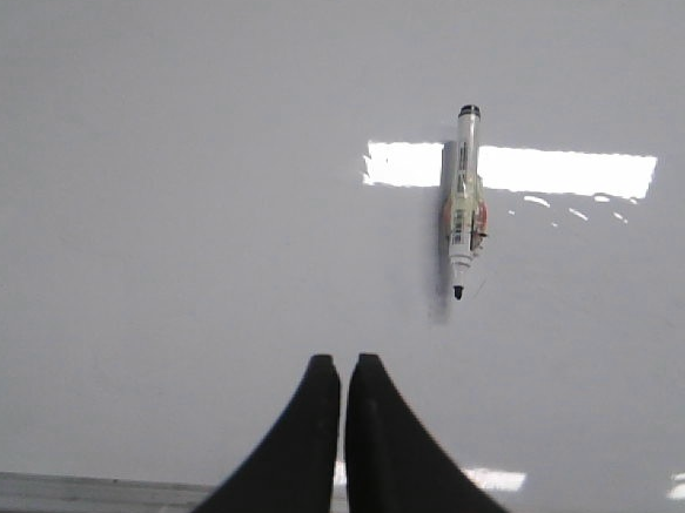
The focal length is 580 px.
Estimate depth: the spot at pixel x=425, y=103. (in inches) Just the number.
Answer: 16.8
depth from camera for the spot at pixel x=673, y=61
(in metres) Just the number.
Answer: 0.466
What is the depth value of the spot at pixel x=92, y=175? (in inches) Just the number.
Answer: 14.8
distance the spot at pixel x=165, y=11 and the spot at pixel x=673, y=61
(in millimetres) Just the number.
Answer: 404
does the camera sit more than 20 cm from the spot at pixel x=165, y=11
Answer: Yes
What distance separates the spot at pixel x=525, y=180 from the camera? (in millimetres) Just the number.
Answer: 413
